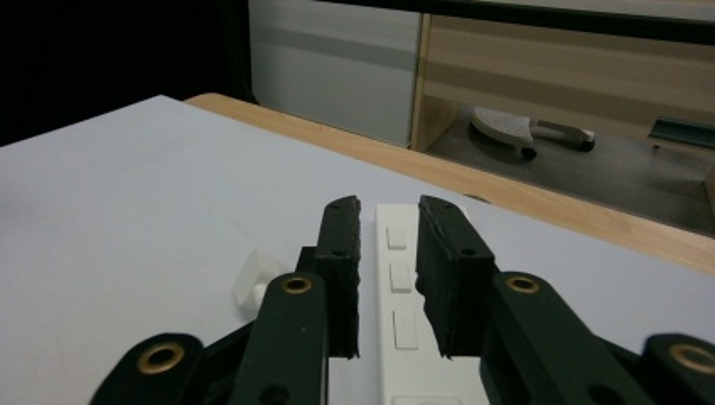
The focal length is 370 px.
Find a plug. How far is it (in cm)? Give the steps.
Pixel: (255, 280)
Edge pixels: (236, 305), (274, 257)
Size in pixels = sqrt((274 - 236)^2 + (305 - 257)^2) = 61 px
True size ≈ 4.3 cm
Depth = focal length * true size / size in pixels = 370 * 4.3 / 61 = 26.1 cm
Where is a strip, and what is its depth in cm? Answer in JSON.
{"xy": [397, 279], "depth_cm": 26.9}
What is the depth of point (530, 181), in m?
1.62
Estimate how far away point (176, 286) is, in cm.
29.3
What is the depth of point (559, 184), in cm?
160.0
